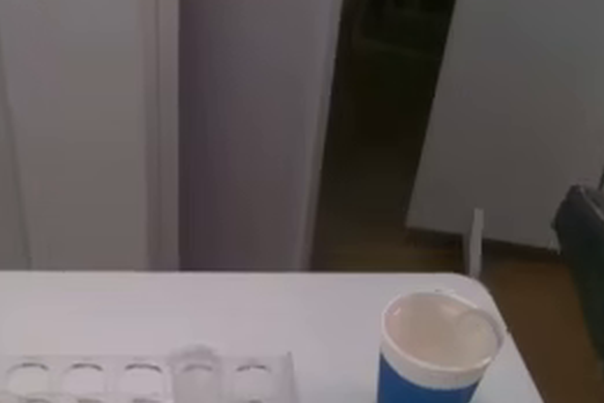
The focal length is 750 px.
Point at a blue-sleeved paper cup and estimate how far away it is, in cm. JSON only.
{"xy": [440, 334], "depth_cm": 51.0}
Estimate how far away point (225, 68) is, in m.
1.304
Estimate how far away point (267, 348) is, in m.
0.610
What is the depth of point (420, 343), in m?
0.510
